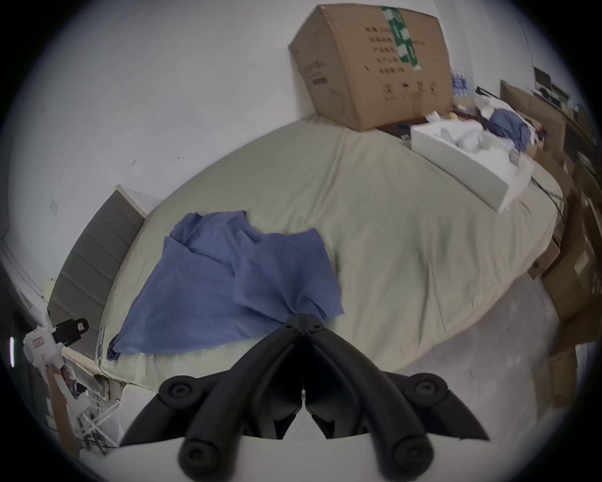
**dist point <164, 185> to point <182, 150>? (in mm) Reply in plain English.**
The Euclidean distance from point <164, 185> to point <182, 150> measures 314 millimeters.

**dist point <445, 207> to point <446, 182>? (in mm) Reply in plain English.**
The Euclidean distance from point <445, 207> to point <446, 182> measures 82 millimeters.

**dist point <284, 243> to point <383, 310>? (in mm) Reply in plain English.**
The Euclidean distance from point <284, 243> to point <383, 310> measures 186 millimeters.

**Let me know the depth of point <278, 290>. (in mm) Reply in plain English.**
In this image, the depth of point <278, 290> is roughly 237 millimeters.

